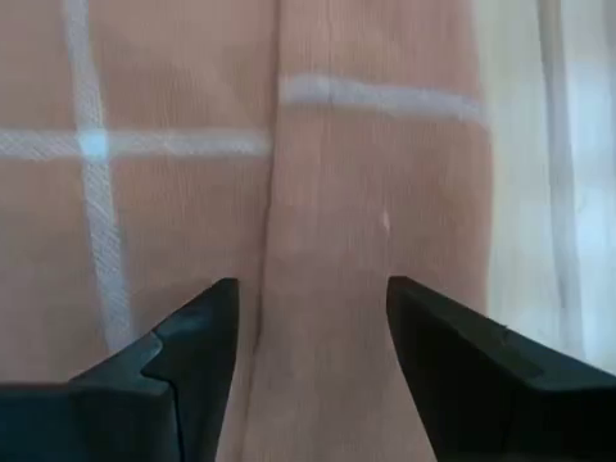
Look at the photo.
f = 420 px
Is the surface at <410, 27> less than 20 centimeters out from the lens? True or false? True
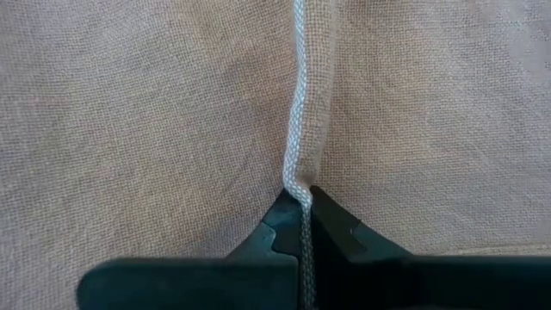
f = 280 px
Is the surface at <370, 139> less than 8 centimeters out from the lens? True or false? False
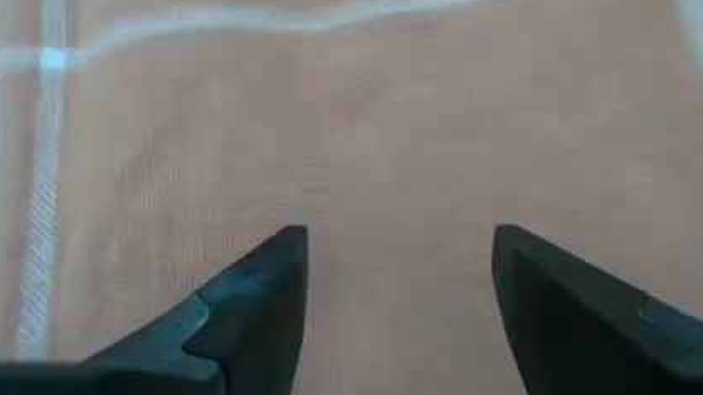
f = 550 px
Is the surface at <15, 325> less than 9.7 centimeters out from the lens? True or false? False
